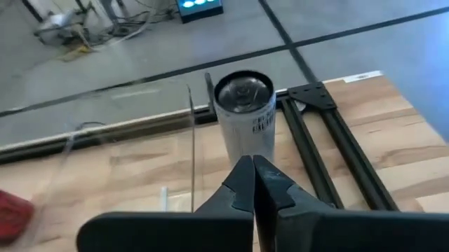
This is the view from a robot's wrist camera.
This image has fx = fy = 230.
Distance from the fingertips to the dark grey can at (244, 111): 88 millimetres.
